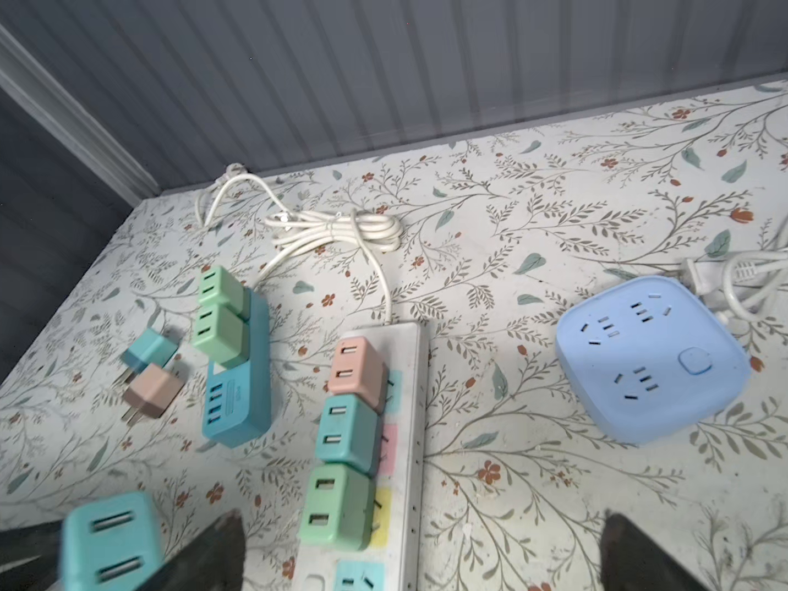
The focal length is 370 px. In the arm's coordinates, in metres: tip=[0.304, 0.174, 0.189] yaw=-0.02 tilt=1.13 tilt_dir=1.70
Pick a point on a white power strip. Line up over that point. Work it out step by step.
White power strip: at (400, 342)
Where the gripper would land: (505, 580)
Gap right in the picture ≈ -0.062 m
Gap up in the picture ≈ 0.159 m
Picture right, in the arm's axes = (cos(yaw), sin(yaw)) = (cos(-0.02), sin(-0.02)) = (1.000, -0.020)
Picture up, in the arm's axes = (-sin(yaw), cos(yaw)) = (0.020, 1.000)
Move = gap right * picture right + gap up * picture up = -0.062 * (1.000, -0.020) + 0.159 * (0.020, 1.000) = (-0.059, 0.160) m
Target = tip + move = (0.304, 0.174) + (-0.059, 0.160) = (0.245, 0.334) m
Length of the move = sqrt((-0.059)^2 + 0.160^2) = 0.171 m
Lined up before moving (within 0.02 m)? 0.171 >= 0.02, so no
